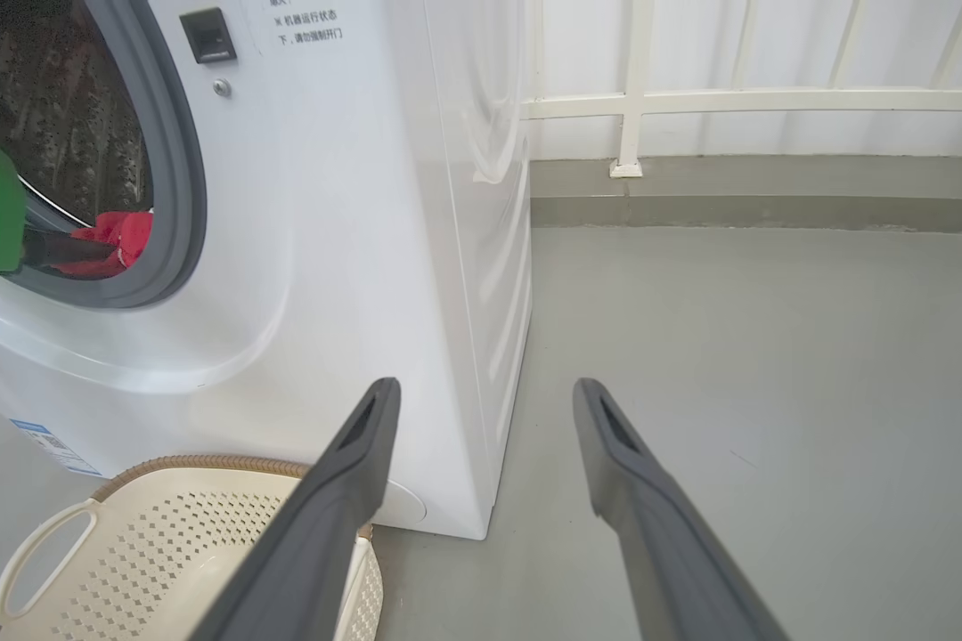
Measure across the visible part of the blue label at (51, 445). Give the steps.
True size ≈ 10.9 cm
Edges: (21, 420), (88, 475)
Size in the image = √((88 − 21)² + (475 − 420)²) = 87 px
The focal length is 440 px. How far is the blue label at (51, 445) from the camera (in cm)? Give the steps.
Distance = focal length × true size ÷ size in the image = 440 × 10.9 ÷ 87 = 55.1 cm
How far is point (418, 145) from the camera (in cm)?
20.9
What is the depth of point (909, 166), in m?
0.931
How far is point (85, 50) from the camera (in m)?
0.531
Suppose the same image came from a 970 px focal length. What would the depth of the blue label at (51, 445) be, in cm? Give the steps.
Distance = focal length × true size ÷ size in the image = 970 × 10.9 ÷ 87 = 121.5 cm
